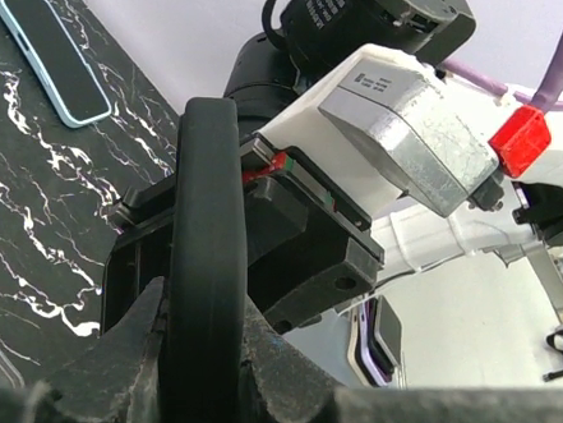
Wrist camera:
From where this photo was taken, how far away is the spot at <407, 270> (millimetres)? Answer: ~567mm.
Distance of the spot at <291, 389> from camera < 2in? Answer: No.
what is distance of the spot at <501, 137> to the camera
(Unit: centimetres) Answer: ~17.7cm.
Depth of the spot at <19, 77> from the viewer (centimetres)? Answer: ~51.2cm.
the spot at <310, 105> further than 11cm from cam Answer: Yes.
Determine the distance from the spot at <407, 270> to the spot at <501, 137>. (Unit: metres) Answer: ~0.403m.
